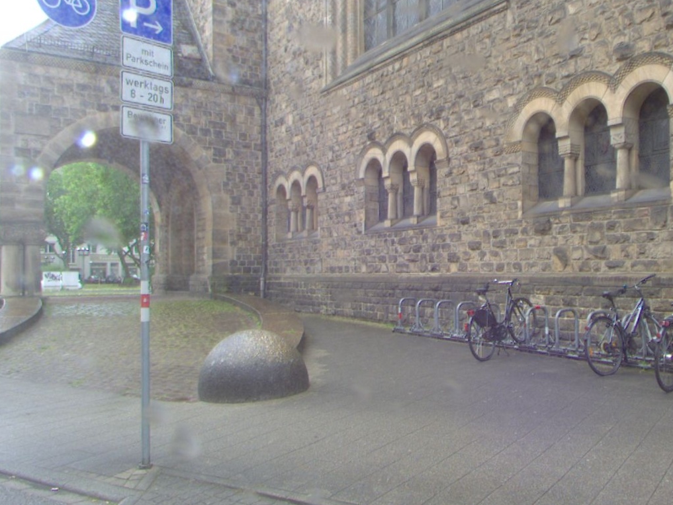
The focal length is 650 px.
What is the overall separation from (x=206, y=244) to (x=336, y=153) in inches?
236

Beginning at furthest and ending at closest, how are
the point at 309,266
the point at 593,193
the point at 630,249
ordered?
the point at 309,266 > the point at 593,193 > the point at 630,249

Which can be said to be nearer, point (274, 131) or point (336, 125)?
point (336, 125)

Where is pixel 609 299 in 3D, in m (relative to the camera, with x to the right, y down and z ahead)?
(3.45, 0.57, 7.87)

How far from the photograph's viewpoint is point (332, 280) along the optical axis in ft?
55.0

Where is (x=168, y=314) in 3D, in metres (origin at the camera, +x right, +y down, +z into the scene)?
(-4.04, 1.45, 16.36)

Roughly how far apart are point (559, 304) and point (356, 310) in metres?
6.47

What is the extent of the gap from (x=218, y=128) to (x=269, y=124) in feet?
5.11

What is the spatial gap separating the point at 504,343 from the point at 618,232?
2360 mm

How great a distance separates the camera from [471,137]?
12.1m

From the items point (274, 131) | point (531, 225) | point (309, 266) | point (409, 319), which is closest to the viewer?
point (531, 225)

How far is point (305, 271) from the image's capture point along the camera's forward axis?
18.5 metres

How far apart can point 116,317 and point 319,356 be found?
726cm

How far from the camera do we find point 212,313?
1662 centimetres

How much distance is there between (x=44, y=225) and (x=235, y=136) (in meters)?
5.89

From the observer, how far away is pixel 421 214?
1390cm

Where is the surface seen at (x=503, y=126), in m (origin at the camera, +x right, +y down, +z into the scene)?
(2.97, -2.17, 11.33)

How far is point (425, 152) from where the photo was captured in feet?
45.2

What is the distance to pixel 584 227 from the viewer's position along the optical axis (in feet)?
32.0

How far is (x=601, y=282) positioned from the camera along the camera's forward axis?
30.5 feet

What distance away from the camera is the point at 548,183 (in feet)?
35.9

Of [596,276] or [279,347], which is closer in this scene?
[279,347]

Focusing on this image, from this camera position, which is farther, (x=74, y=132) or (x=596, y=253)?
(x=74, y=132)
